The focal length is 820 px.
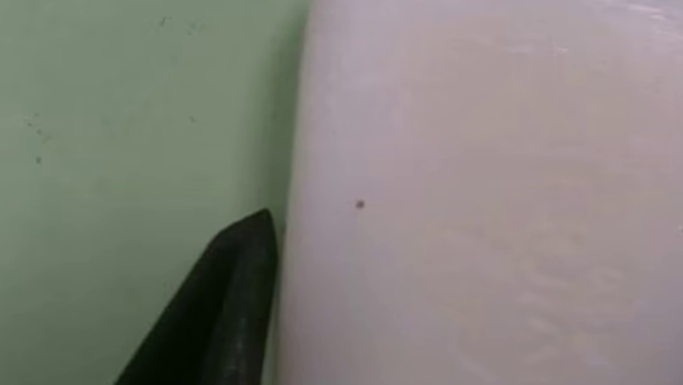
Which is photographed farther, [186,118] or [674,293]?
[186,118]

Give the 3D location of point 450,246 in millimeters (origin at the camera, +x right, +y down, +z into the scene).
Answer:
(14, 7, 102)

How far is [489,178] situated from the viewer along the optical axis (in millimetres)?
101

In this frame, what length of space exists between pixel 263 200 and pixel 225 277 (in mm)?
22

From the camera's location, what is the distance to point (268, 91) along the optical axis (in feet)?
0.426

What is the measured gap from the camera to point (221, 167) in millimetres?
131

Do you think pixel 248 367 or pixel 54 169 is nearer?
pixel 248 367

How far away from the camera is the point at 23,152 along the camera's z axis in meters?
0.134

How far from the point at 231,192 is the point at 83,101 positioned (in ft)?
0.087

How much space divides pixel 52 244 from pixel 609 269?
8.7cm

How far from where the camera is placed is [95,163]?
5.23 inches

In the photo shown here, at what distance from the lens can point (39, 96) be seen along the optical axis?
13.3 centimetres

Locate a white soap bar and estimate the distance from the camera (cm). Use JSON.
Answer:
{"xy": [520, 280], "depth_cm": 10.2}

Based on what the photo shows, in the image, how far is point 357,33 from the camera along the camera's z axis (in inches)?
4.03

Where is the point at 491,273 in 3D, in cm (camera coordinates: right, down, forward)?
(1.9, 1.0, 10.2)

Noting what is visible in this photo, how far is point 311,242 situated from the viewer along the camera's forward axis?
0.343 ft

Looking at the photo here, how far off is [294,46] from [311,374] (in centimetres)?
5.2
